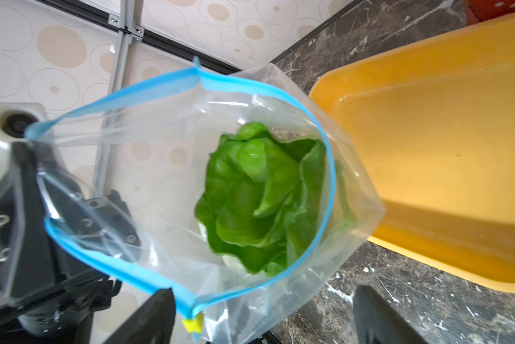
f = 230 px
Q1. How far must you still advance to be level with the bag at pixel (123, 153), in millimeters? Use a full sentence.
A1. The along-axis distance from the fingertips to the bag at pixel (123, 153) works out to 68 millimeters.

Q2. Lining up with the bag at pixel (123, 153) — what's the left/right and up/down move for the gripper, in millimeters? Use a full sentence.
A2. To aim the arm at the bag at pixel (123, 153), jog it 88 millimeters left and 31 millimeters up.

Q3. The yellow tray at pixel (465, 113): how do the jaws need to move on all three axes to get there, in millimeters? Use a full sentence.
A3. The TCP reaches the yellow tray at pixel (465, 113) after a tool-frame translation of 262 millimeters right, 12 millimeters up and 239 millimeters forward.

